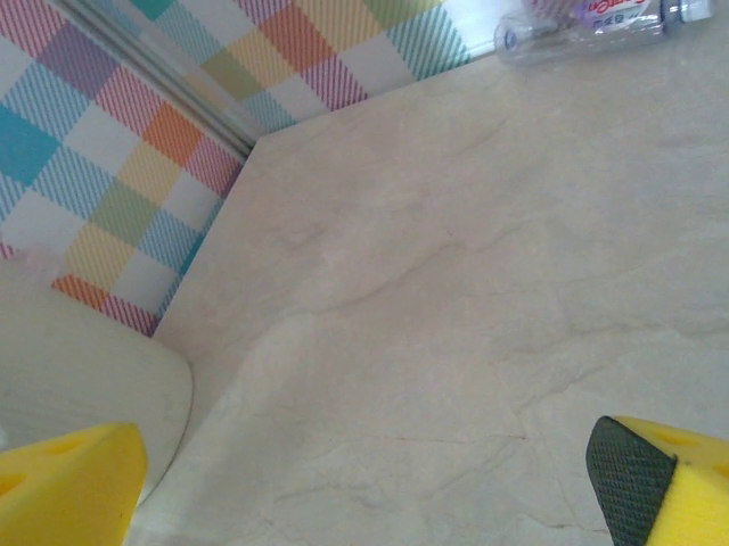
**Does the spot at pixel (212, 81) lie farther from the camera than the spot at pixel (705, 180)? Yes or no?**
yes

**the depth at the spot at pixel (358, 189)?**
22 in

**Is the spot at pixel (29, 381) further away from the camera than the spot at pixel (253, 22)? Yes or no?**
no

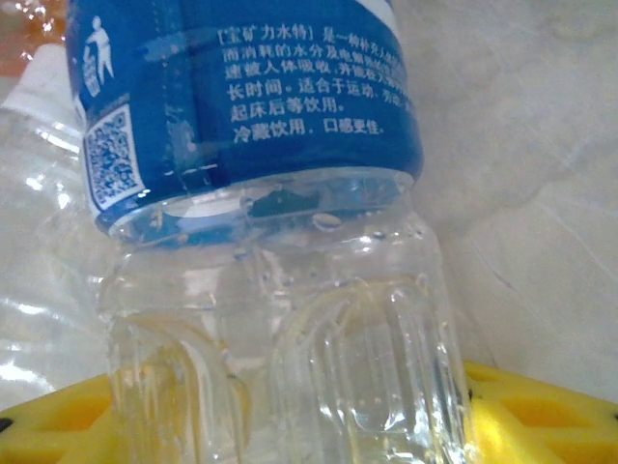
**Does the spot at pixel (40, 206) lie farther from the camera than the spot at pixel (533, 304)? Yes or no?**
yes

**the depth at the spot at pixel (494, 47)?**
4 in

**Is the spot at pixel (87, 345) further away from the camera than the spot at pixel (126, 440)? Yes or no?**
yes

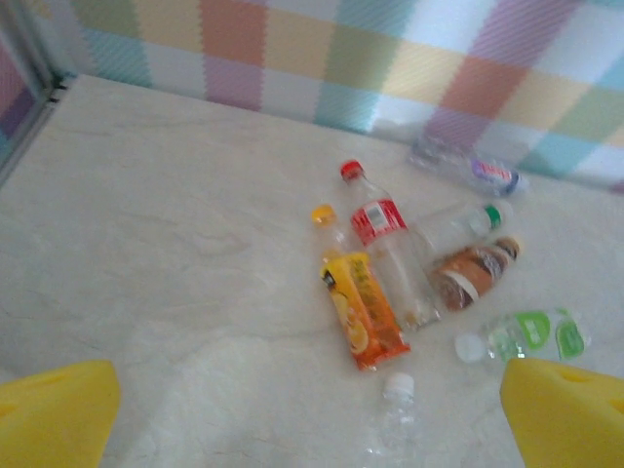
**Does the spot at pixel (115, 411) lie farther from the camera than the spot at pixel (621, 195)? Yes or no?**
no

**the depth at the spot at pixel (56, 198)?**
19 in

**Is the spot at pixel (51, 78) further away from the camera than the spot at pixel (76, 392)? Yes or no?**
yes

